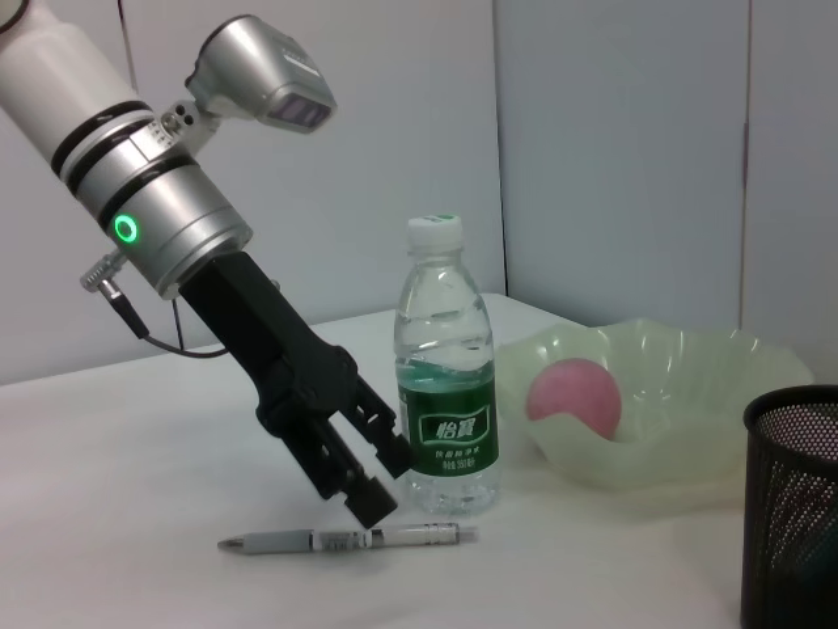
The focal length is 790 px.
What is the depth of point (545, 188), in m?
0.90
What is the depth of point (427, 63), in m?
0.92
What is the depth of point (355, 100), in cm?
89.5
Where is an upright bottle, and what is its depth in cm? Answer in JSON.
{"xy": [445, 380], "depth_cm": 45.8}
